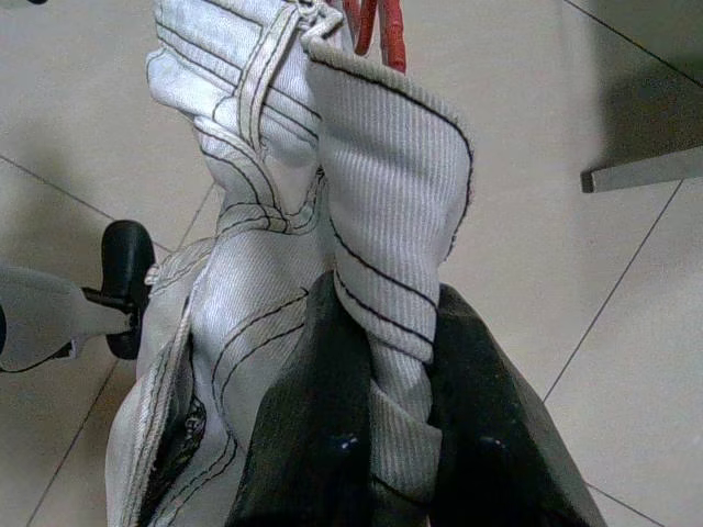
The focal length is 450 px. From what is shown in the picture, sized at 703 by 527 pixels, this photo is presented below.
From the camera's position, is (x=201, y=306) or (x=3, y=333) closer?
(x=201, y=306)

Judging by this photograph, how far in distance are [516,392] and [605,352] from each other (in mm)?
743

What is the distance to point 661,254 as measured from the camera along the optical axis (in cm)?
67.7

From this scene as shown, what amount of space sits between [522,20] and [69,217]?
691 millimetres

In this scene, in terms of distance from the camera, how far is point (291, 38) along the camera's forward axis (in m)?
0.12

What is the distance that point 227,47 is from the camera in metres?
0.13

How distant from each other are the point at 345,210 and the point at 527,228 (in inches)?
25.68

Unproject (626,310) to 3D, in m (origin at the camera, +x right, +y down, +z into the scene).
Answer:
(0.423, 0.082, 0.683)

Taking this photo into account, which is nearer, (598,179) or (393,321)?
(393,321)

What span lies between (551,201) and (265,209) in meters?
0.63

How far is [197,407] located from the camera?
0.11m

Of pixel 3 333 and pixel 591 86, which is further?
pixel 591 86

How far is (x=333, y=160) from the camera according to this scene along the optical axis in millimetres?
65

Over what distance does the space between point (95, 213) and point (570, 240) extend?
69.2cm

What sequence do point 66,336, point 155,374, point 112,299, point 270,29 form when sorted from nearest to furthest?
point 155,374
point 270,29
point 66,336
point 112,299

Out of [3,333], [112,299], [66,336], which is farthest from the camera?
[112,299]

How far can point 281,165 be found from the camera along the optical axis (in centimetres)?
13.3

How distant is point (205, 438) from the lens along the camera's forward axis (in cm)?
10.4

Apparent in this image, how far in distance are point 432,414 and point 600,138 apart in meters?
0.71

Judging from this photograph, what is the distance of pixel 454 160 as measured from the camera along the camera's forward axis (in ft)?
0.20

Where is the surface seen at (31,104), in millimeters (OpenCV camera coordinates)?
(-433, -205, 597)

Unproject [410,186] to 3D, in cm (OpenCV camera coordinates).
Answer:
(0.8, -1.0, 6.1)

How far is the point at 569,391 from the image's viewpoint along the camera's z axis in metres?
0.69
